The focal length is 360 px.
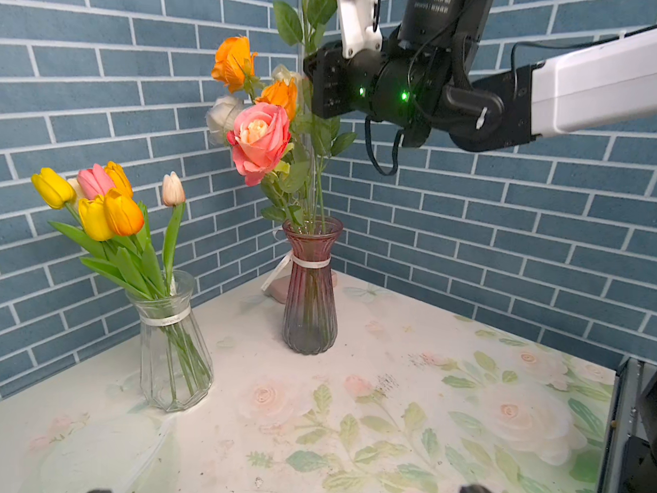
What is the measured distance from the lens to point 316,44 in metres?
0.475

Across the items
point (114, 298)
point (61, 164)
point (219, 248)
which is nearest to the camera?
point (61, 164)

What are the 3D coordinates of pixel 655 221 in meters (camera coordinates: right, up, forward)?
(0.497, 0.031, 0.630)

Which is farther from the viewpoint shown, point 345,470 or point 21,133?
point 21,133

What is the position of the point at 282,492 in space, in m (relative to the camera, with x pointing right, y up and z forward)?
(-0.055, -0.275, 0.397)

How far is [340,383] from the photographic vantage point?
1.867 feet

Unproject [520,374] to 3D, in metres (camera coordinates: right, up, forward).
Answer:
(0.317, -0.204, 0.626)

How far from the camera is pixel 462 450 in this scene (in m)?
0.477

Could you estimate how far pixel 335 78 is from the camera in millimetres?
430

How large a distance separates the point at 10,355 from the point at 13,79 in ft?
1.267

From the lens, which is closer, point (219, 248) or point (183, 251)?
point (183, 251)

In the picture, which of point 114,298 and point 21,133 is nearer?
point 21,133

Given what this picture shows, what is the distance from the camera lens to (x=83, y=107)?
1.767ft

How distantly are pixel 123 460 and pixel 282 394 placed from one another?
23.4 cm

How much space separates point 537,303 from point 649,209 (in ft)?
0.712

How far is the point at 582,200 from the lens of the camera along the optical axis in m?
0.675

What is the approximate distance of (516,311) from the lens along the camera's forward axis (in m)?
0.780

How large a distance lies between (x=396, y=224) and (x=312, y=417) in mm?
502

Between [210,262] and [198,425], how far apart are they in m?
0.409

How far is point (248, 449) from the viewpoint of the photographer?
446 mm

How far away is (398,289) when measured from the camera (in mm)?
926

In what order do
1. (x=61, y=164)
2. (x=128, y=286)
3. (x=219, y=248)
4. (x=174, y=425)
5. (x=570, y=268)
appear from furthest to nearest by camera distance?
1. (x=219, y=248)
2. (x=570, y=268)
3. (x=61, y=164)
4. (x=174, y=425)
5. (x=128, y=286)

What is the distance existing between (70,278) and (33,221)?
0.345 ft
